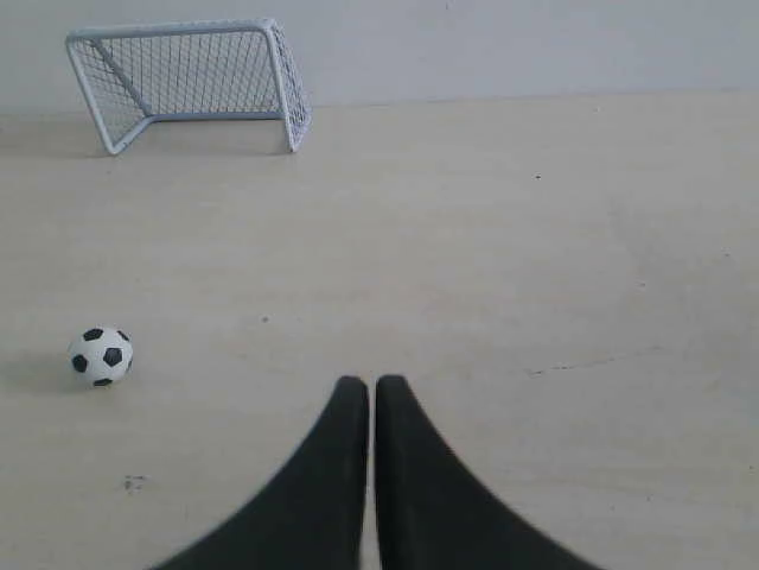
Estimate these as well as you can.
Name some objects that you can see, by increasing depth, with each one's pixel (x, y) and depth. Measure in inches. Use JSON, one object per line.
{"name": "black and white soccer ball", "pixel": [100, 356], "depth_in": 13.2}
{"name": "white toy soccer goal", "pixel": [131, 78], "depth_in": 26.2}

